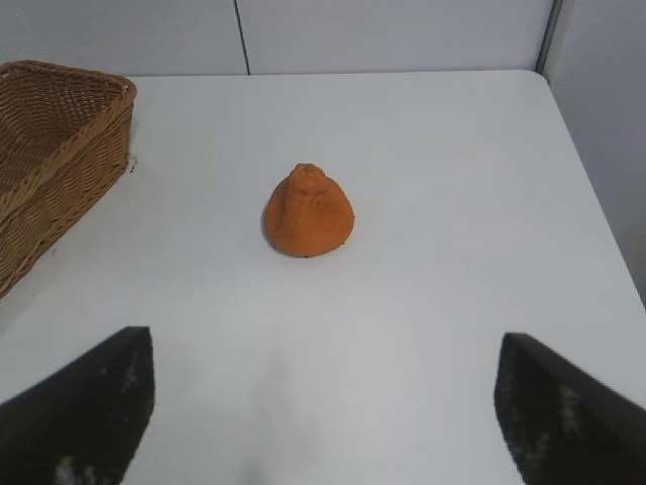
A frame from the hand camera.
nearest to cam (point (384, 29)|point (257, 396)): point (257, 396)
point (478, 65) camera range (mm): 702
line length point (461, 274) to point (257, 396) (mm): 199
larger camera distance point (461, 274) or point (452, 376): point (461, 274)
viewer distance to point (141, 361) (mm): 112
point (196, 387) depth (mm): 383
